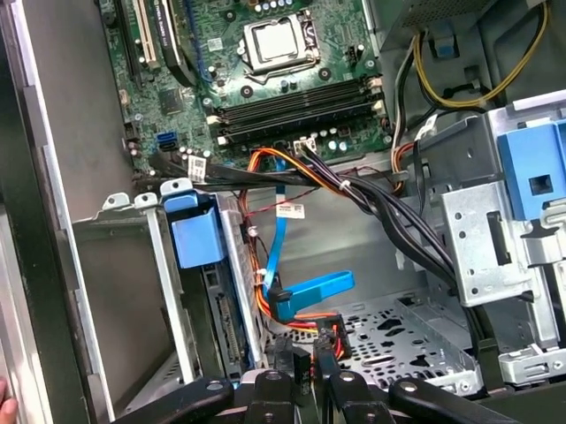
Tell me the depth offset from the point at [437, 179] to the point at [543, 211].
-8.2 centimetres.
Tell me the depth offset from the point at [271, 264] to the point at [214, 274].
-8.8 centimetres.
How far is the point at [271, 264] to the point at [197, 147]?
13.3 centimetres.
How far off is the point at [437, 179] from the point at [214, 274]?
17.4 centimetres.
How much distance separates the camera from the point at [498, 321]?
20.7 centimetres.
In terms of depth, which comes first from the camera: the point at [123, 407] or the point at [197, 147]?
The point at [123, 407].
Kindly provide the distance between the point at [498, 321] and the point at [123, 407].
23.2 centimetres.
